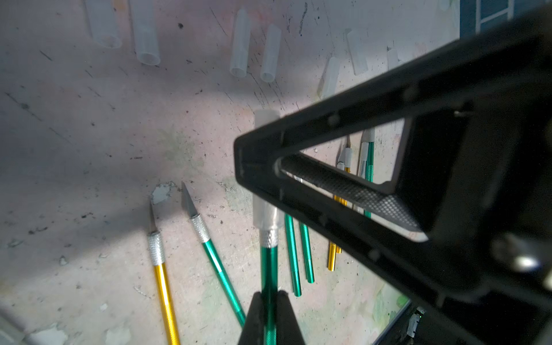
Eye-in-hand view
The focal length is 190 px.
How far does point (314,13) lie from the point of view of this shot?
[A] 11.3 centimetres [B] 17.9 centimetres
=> B
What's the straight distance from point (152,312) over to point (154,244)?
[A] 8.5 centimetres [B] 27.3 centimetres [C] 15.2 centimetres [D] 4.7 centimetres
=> D
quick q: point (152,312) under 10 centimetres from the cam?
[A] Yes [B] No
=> B
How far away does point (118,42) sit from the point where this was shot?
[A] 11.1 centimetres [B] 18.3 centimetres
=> A
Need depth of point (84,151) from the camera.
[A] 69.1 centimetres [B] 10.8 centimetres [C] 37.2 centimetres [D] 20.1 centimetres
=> B
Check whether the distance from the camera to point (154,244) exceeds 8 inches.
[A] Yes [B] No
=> B
